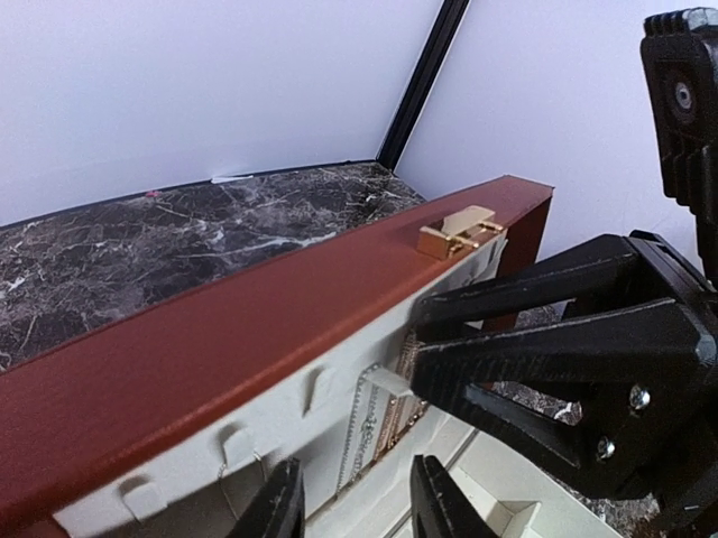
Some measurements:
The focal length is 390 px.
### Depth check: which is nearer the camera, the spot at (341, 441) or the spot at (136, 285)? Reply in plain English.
Between the spot at (341, 441) and the spot at (136, 285), the one closer to the camera is the spot at (341, 441).

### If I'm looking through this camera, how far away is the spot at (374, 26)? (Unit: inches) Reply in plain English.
The spot at (374, 26) is at a depth of 19.7 inches.

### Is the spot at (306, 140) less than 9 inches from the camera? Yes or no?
No.

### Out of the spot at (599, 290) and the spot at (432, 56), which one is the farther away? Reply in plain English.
Of the pair the spot at (599, 290) and the spot at (432, 56), the one farther out is the spot at (432, 56).

